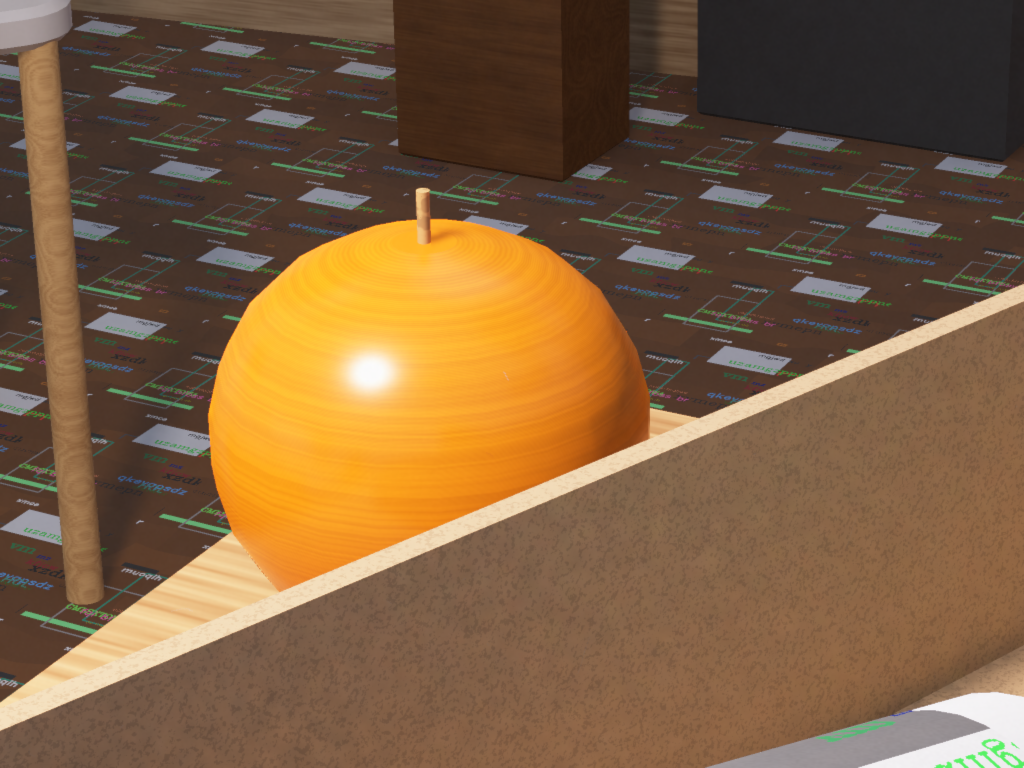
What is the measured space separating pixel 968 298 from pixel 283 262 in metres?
0.64

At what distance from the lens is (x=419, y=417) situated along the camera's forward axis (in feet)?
1.76

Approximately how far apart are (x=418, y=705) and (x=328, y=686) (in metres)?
0.02

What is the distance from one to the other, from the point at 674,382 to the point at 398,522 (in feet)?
6.74

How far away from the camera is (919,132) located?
10.146 ft

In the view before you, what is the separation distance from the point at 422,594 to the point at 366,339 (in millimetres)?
95

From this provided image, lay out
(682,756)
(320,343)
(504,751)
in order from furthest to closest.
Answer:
(320,343) > (682,756) > (504,751)

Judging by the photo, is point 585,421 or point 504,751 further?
point 585,421

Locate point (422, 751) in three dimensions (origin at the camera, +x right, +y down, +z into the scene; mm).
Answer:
(-14, 57, 469)

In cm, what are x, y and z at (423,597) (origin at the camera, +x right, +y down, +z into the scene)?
(-1.3, 3.2, 45.8)

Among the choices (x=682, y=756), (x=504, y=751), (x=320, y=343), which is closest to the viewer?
(x=504, y=751)

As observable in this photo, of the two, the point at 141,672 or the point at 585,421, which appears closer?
the point at 141,672

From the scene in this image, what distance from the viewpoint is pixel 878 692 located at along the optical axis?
54.5cm

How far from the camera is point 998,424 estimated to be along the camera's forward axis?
0.55 metres

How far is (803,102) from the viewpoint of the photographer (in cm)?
314.5

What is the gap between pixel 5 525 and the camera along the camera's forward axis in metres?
2.37

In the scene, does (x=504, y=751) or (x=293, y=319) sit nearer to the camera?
(x=504, y=751)

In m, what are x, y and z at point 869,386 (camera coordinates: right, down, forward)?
(0.061, 0.000, 0.516)

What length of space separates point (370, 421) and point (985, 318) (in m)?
0.11

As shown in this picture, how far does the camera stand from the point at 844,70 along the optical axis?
3.11 metres

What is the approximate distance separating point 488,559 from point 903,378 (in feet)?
0.31

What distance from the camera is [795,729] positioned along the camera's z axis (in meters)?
0.53

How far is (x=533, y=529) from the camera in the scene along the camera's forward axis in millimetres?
470
